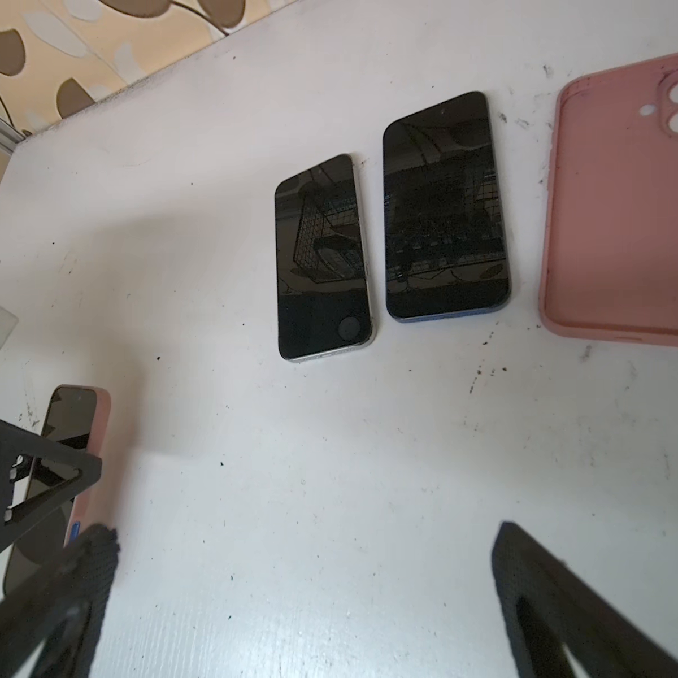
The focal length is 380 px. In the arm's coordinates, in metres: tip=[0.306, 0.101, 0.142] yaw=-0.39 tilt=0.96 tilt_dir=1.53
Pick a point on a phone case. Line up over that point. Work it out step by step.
Phone case: pixel (640, 276)
Where the gripper would land: (408, 525)
Gap right in the image ~ 0.128 m
Gap up in the image ~ 0.105 m
Image right, in the arm's axes = (cos(yaw), sin(yaw)) = (cos(-0.39), sin(-0.39)) = (0.925, -0.380)
Image up, in the arm's axes = (-sin(yaw), cos(yaw)) = (0.380, 0.925)
Move = gap right * image right + gap up * image up = 0.128 * (0.925, -0.380) + 0.105 * (0.380, 0.925) = (0.158, 0.048) m
Target = tip + move = (0.306, 0.101) + (0.158, 0.048) = (0.464, 0.149) m
Distance to move = sqrt(0.158**2 + 0.048**2) = 0.165 m
Lined up to begin with (within 0.02 m)? 0.165 >= 0.02, so no
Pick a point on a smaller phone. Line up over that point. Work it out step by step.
Smaller phone: pixel (75, 422)
Where the gripper would land: (408, 525)
Gap right in the image ~ -0.235 m
Gap up in the image ~ 0.067 m
Image right, in the arm's axes = (cos(yaw), sin(yaw)) = (cos(-0.39), sin(-0.39)) = (0.925, -0.380)
Image up, in the arm's axes = (-sin(yaw), cos(yaw)) = (0.380, 0.925)
Move = gap right * image right + gap up * image up = -0.235 * (0.925, -0.380) + 0.067 * (0.380, 0.925) = (-0.192, 0.151) m
Target = tip + move = (0.306, 0.101) + (-0.192, 0.151) = (0.114, 0.252) m
Distance to move = sqrt((-0.192)**2 + 0.151**2) = 0.244 m
Lined up to begin with (within 0.02 m)? 0.244 >= 0.02, so no
